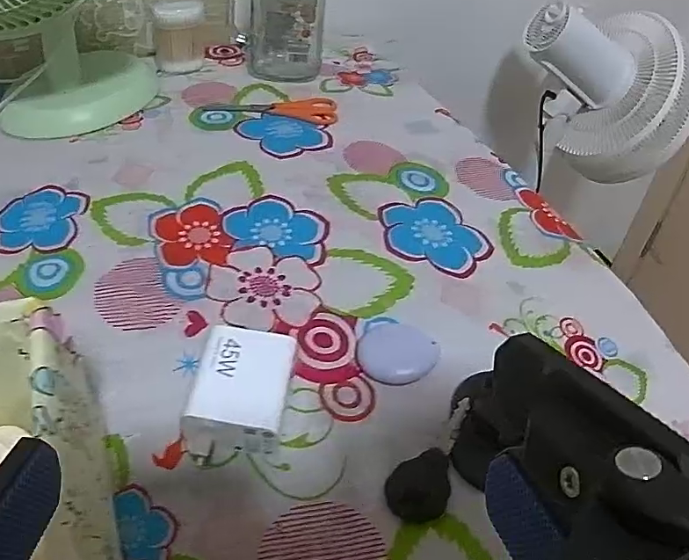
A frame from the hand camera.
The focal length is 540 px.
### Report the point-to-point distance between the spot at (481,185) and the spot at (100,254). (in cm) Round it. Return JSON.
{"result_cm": 30}

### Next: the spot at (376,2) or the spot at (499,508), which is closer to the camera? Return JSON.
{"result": "spot at (499,508)"}

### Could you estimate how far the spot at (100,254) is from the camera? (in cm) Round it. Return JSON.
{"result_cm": 33}

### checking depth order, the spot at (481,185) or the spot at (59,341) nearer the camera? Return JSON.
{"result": "spot at (59,341)"}

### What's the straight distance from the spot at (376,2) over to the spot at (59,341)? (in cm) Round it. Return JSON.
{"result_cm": 65}

